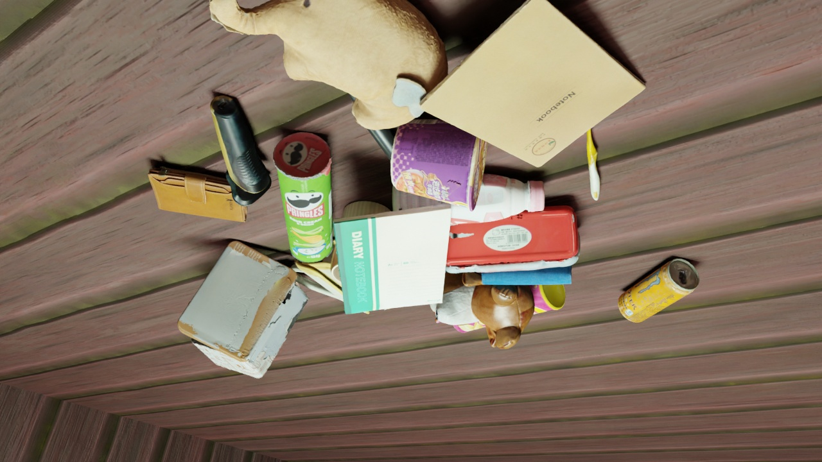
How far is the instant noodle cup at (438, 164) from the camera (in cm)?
68.9
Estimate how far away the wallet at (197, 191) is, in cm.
86.3
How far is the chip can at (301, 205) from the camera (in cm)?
82.5
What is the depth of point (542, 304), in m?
1.01
